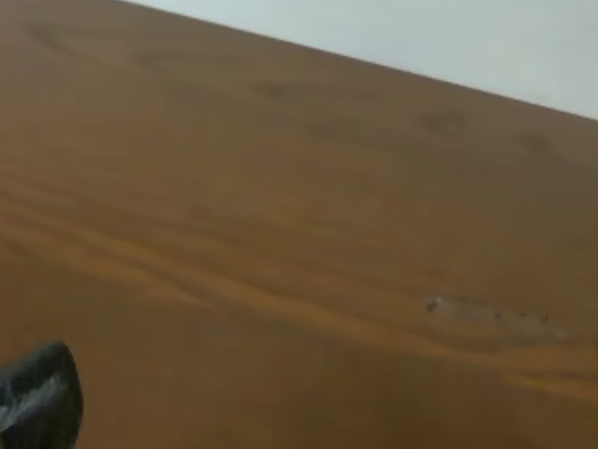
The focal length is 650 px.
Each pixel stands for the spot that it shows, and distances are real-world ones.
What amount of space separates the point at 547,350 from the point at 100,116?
32.6 cm

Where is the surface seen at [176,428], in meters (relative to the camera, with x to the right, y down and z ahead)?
(-0.049, 0.083, 0.283)

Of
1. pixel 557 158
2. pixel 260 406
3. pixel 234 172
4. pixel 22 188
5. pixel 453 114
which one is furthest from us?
pixel 453 114

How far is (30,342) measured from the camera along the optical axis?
308 millimetres

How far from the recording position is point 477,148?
0.50m

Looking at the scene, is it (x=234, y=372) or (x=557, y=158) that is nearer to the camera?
(x=234, y=372)

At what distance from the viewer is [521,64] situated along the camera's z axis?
0.56 metres

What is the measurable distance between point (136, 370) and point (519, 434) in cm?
17.6

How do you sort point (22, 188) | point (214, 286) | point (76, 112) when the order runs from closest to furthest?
point (214, 286), point (22, 188), point (76, 112)

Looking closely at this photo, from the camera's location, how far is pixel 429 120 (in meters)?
0.53

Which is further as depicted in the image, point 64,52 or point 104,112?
point 64,52

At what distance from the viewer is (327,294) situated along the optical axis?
0.35 meters

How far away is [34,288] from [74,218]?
0.181ft

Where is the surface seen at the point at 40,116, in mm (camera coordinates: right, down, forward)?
(-168, -72, 448)

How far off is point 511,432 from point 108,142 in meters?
0.30

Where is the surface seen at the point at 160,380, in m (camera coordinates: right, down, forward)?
(-0.059, 0.067, 0.299)

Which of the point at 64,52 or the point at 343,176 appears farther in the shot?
the point at 64,52

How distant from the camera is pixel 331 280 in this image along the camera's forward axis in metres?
0.36

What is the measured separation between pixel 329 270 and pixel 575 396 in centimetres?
14.5

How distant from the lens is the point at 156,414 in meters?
0.29

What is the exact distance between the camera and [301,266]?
0.37m

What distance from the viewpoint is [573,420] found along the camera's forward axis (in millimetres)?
306

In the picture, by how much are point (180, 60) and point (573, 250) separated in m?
0.34
